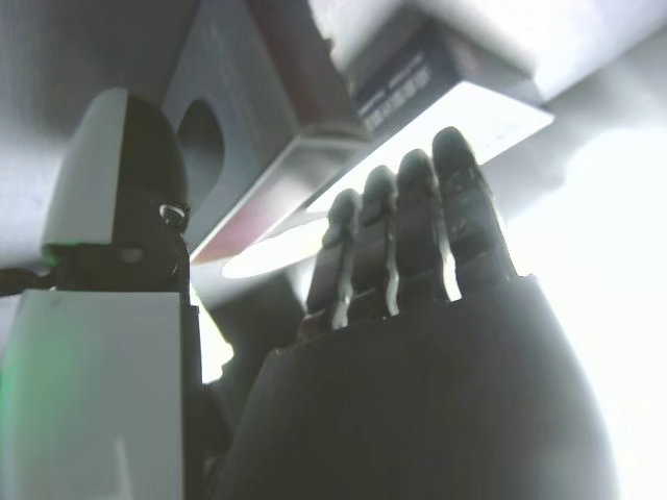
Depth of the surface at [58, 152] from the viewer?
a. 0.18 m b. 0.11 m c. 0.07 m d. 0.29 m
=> a
